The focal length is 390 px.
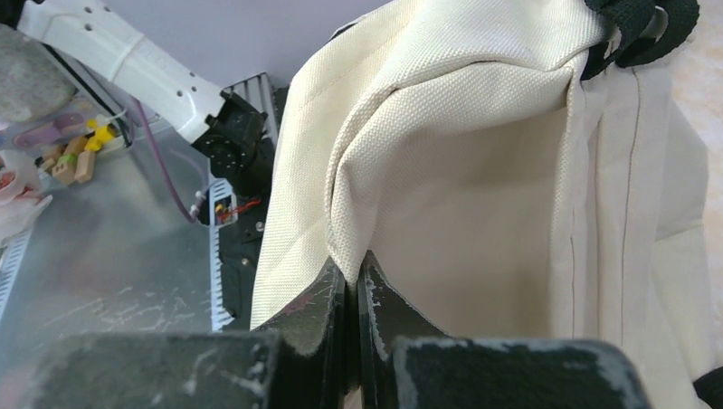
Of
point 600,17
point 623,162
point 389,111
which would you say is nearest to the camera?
point 389,111

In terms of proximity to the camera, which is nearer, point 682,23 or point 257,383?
point 257,383

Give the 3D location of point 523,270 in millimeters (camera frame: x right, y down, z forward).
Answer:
(69, 28, 166)

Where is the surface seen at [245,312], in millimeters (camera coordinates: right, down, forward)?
(-141, 131, 475)

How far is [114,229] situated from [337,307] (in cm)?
67.4

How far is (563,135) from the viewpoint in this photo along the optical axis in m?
0.135

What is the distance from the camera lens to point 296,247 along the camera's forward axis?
0.485 ft

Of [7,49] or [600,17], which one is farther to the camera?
[7,49]

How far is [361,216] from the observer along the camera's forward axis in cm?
11.5

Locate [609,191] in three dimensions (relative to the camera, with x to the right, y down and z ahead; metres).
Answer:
(0.109, -0.006, 0.170)

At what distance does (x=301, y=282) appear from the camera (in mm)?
143

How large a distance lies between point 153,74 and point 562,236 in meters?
0.453

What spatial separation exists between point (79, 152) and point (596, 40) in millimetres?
899

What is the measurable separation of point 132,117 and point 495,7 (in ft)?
2.719

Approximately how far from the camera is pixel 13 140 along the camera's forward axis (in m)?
0.758

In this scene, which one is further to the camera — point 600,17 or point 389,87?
point 600,17

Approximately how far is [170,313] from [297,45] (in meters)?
0.545

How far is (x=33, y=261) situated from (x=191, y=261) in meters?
0.316

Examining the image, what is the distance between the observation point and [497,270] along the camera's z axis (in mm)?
166

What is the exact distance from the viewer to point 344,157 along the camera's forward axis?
0.350 ft

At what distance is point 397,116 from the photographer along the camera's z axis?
105 millimetres

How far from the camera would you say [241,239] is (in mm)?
547

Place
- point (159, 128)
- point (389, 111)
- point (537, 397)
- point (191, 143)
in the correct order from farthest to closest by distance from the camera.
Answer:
point (159, 128) > point (191, 143) > point (389, 111) > point (537, 397)
